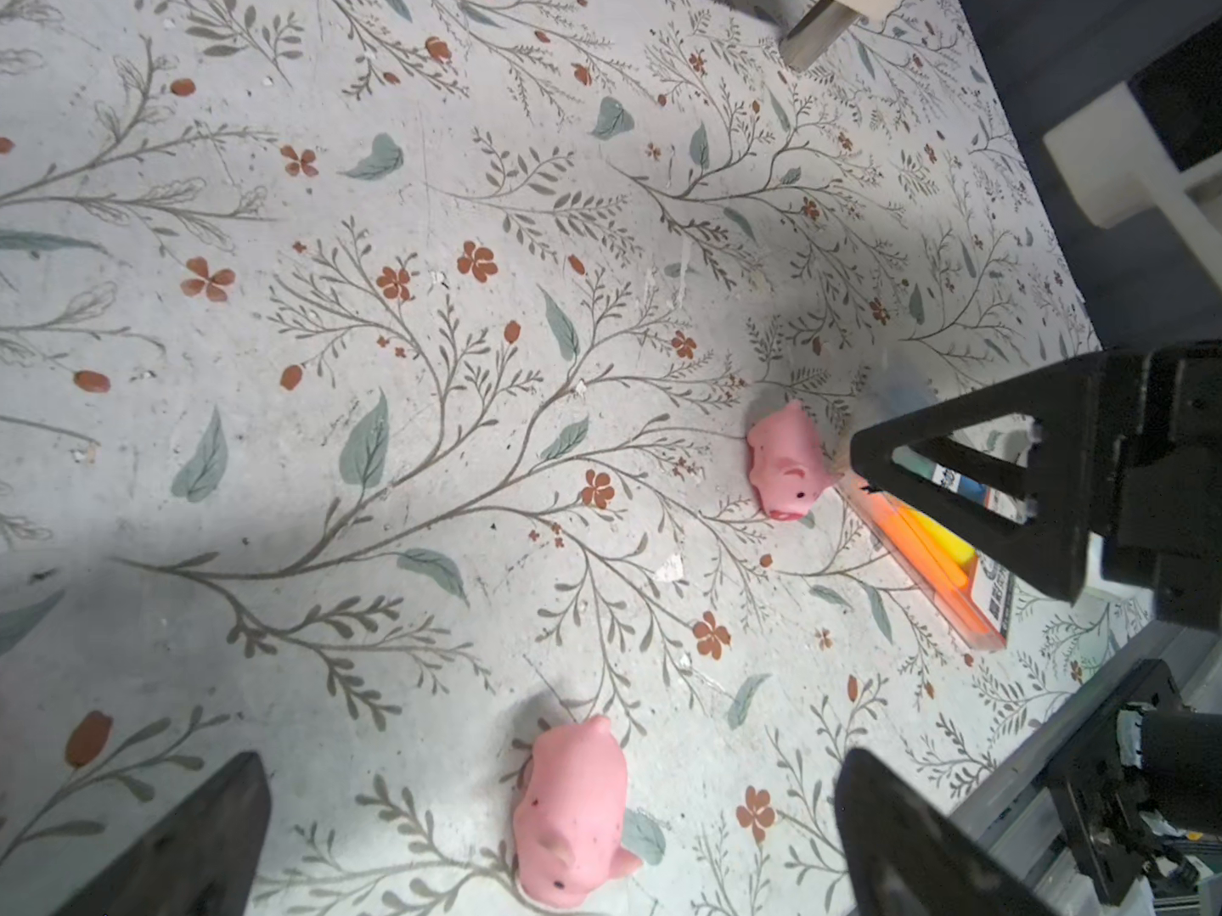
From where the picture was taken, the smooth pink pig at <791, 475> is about 9.8 in away.
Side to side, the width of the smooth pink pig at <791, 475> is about 1.3 in.
